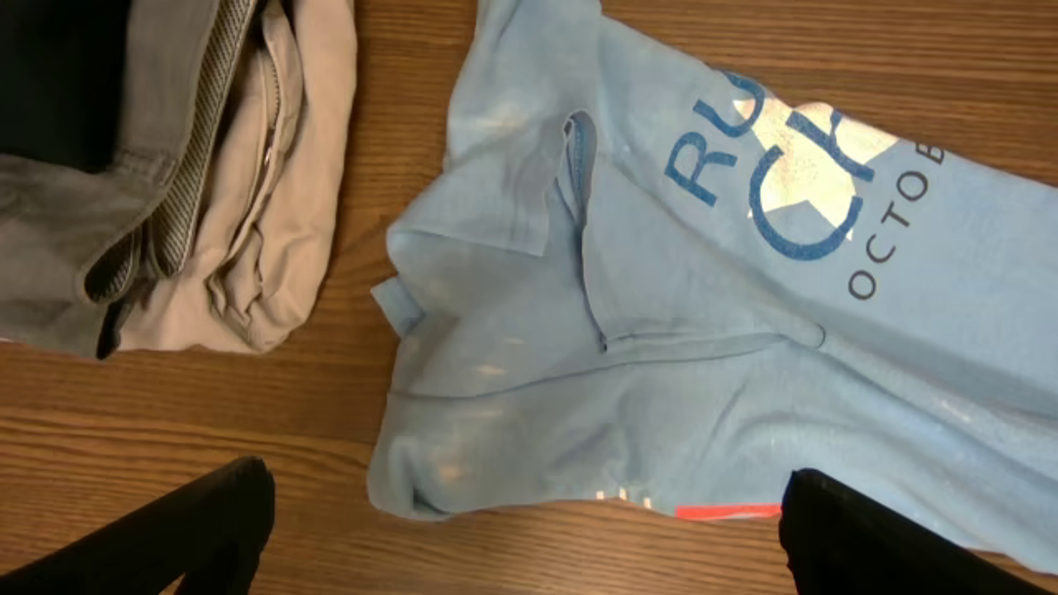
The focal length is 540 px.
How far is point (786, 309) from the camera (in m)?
0.274
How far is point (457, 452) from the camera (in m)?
0.282
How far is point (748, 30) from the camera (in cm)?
27.1
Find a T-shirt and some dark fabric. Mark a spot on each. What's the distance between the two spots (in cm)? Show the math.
T-shirt: pixel (721, 295), depth: about 27.5 cm
Dark fabric: pixel (60, 33), depth: about 16.7 cm
Gap across the image: about 25.8 cm
Depth gap = 27.5 - 16.7 = 10.8 cm
Distance = sqrt(gap across the image^2 + depth gap^2) = sqrt(25.8^2 + 10.8^2) = 28.0 cm
